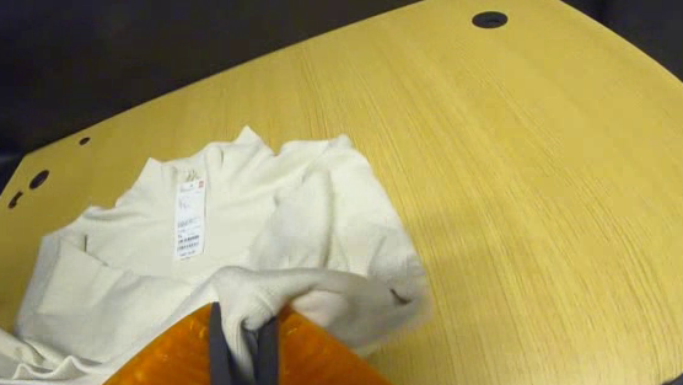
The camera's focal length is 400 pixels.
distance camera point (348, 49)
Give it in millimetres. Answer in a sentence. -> Looking through the camera, point (348, 49) is about 566 mm away.
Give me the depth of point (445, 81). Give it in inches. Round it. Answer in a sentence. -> Seen from the camera, point (445, 81) lies at a depth of 18 in.
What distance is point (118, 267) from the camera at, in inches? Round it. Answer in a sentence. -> Relative to the camera, point (118, 267) sits at a depth of 15 in.
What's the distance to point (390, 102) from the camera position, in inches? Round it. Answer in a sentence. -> Point (390, 102) has a depth from the camera of 18 in.
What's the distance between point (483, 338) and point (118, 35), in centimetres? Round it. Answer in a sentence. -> The Euclidean distance from point (483, 338) to point (118, 35) measures 64 cm.
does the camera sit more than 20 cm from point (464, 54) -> yep
